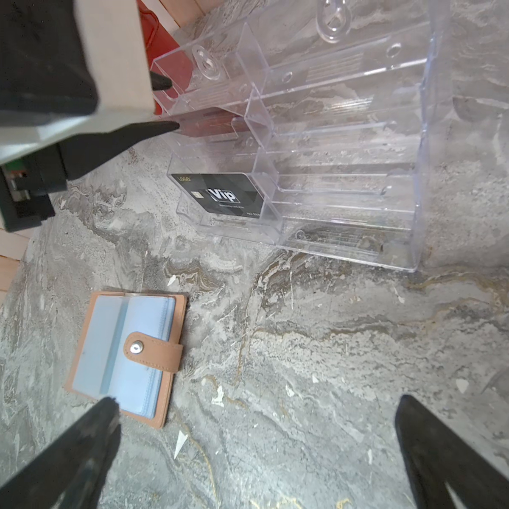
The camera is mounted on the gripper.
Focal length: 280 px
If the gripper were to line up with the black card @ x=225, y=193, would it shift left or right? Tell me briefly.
To bring the tool in line with the black card @ x=225, y=193, nudge it left.
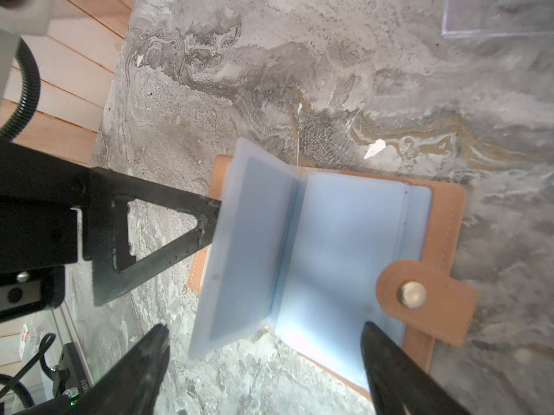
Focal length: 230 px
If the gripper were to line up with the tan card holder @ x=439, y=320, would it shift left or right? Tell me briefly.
To bring the tool in line with the tan card holder @ x=439, y=320, nudge it right.
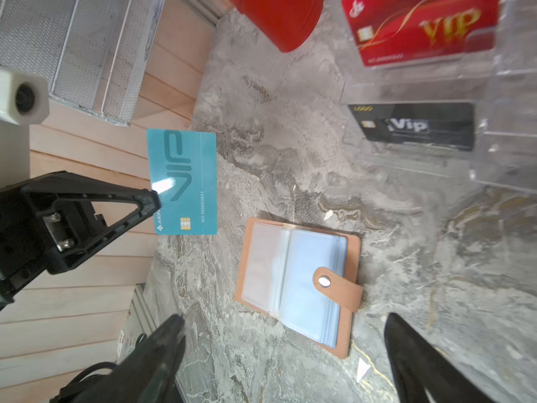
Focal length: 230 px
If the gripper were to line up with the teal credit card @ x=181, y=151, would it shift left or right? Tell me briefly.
To bring the tool in line with the teal credit card @ x=181, y=151, nudge it left.
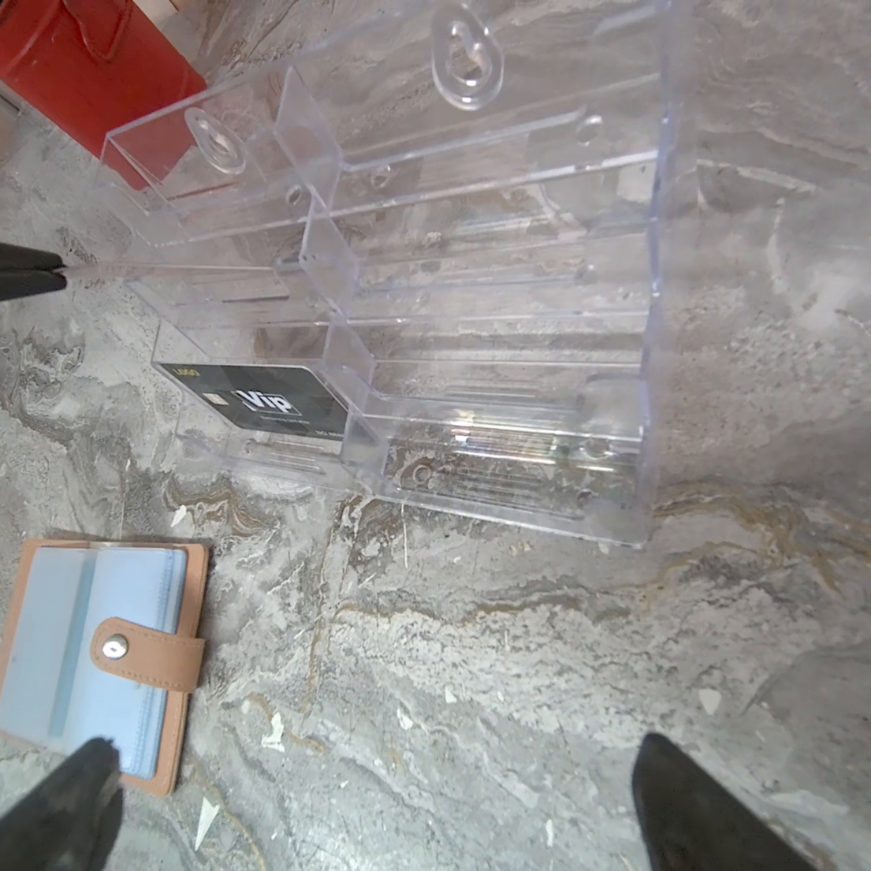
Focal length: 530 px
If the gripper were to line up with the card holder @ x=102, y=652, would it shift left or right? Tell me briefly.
To bring the tool in line with the card holder @ x=102, y=652, nudge it left.
